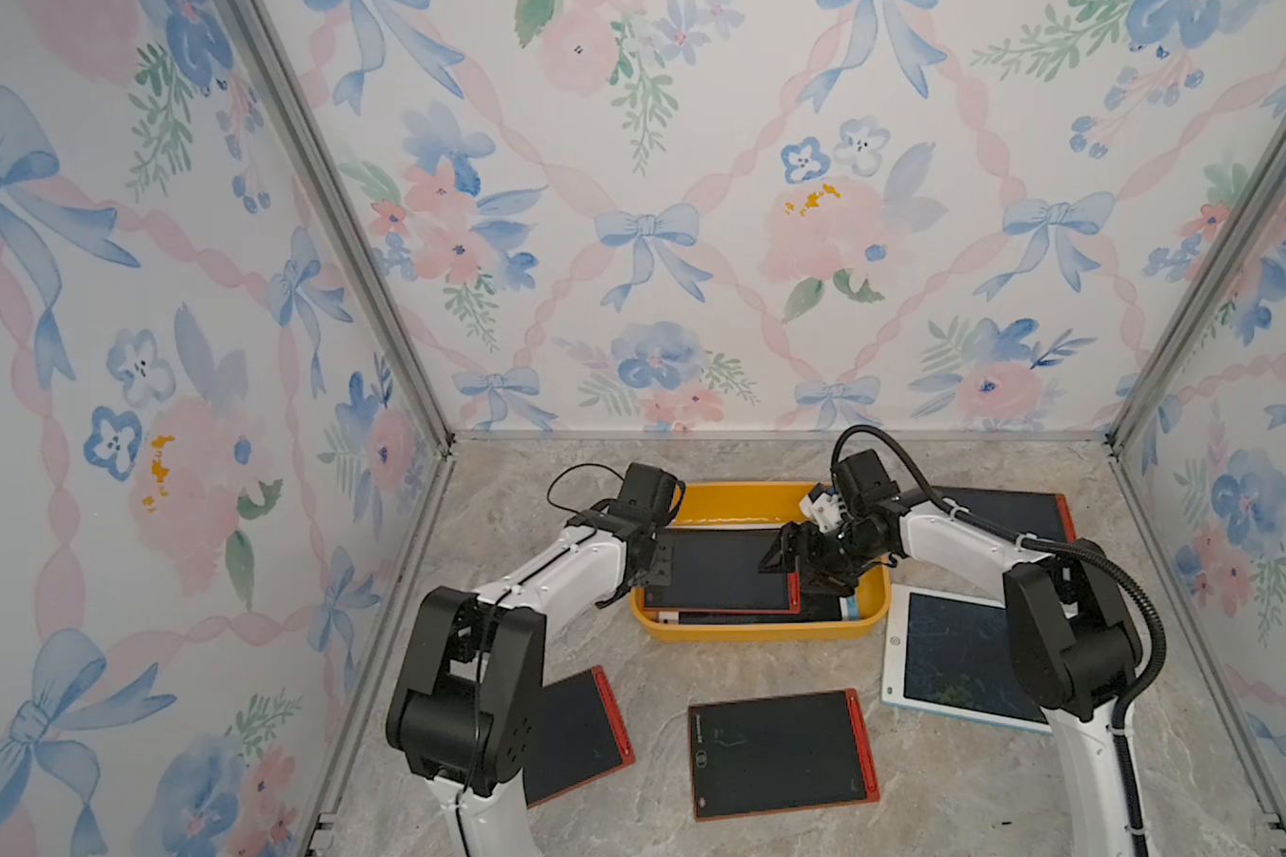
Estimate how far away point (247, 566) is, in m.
0.77
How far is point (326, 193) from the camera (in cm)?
89.4
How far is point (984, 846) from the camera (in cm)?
82.0
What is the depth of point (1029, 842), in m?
0.82
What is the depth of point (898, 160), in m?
0.91
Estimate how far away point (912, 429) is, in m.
1.27
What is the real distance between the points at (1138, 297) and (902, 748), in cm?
75.0
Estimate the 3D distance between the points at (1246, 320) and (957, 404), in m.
0.41
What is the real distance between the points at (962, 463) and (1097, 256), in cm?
36.5
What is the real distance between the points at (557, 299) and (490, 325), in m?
0.12
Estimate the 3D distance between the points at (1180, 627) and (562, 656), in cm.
87.1
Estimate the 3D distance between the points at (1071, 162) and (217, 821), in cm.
124.2
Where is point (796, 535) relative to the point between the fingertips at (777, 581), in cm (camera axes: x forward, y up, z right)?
-6.1, 6.7, 2.2
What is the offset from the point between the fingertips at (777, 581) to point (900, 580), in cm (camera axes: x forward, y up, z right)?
4.2, -0.3, 18.3
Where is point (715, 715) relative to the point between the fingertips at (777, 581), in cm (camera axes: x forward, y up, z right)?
-8.3, -16.6, -8.5
